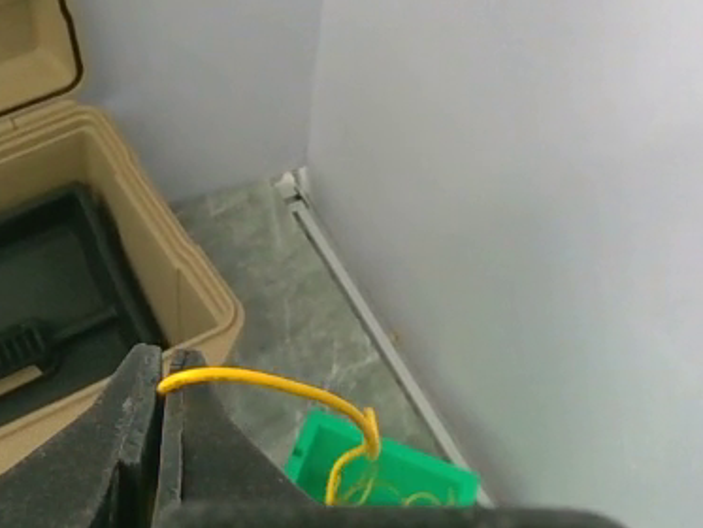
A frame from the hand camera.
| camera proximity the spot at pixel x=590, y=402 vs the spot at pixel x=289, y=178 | spot at pixel x=590, y=402 |
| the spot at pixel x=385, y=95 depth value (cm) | 63.0 |
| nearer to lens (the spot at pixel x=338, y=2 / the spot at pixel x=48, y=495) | spot at pixel x=48, y=495 |
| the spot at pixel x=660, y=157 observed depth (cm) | 42.2 |
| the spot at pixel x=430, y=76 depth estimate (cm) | 57.0 |
